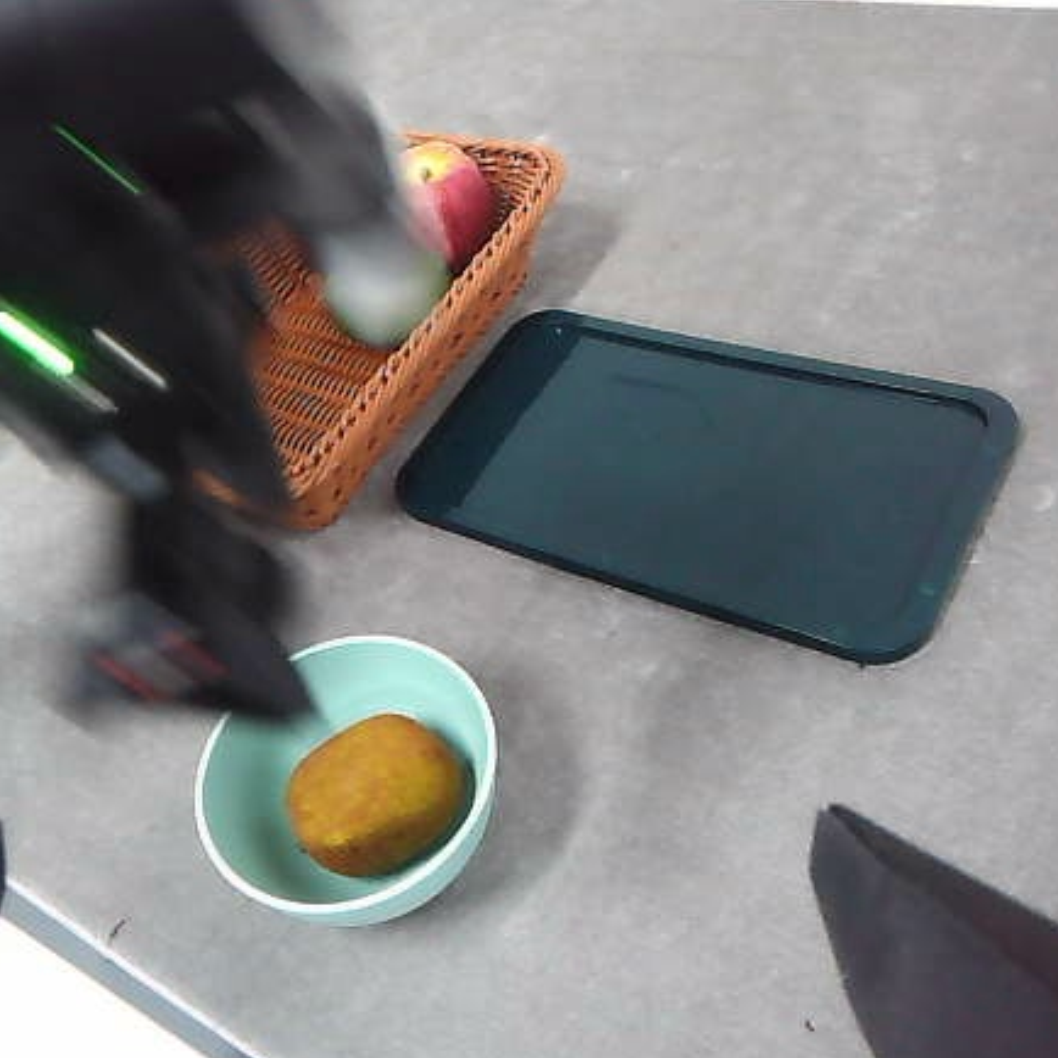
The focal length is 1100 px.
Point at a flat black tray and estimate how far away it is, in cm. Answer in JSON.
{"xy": [717, 471], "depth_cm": 53.3}
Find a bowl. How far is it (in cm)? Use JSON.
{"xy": [247, 825], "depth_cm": 44.2}
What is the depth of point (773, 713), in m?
0.45
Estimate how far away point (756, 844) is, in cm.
42.0
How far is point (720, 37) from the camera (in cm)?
78.2
